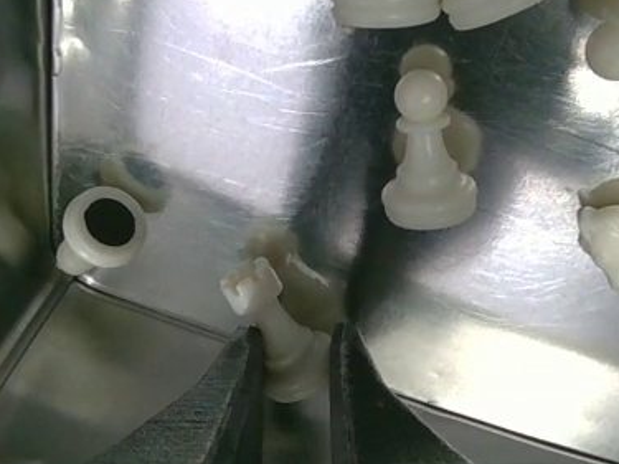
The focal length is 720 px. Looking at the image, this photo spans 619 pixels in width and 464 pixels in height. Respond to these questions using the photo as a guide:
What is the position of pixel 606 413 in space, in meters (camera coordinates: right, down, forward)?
(0.066, 0.040, 0.154)

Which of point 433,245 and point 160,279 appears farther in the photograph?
point 160,279

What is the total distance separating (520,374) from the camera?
0.500 ft

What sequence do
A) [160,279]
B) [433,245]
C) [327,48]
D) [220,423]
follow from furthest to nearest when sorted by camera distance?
[160,279], [433,245], [327,48], [220,423]

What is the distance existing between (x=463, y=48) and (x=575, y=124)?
0.022 meters

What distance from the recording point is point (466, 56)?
0.111 meters

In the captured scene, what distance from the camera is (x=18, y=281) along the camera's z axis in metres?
0.141

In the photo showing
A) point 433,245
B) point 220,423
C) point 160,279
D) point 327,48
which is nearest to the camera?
point 220,423

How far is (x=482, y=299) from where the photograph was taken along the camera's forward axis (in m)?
0.141

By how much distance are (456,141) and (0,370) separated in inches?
3.73

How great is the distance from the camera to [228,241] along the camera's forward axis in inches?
5.75

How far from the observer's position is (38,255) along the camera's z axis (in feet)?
0.484

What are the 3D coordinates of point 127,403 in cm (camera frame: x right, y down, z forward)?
(-3.6, 3.4, 14.2)

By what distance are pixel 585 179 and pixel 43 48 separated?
9.3 centimetres

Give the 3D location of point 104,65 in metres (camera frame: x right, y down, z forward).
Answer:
(-0.035, -0.029, 0.126)

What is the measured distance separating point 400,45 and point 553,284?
0.056m

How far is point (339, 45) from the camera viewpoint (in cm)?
11.4

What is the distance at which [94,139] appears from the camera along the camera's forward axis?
13.7 cm

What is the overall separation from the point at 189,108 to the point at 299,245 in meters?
0.034

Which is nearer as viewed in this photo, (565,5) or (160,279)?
(565,5)

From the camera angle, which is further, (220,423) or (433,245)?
(433,245)

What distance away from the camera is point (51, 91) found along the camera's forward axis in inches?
5.09

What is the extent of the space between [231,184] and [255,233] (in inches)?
0.48
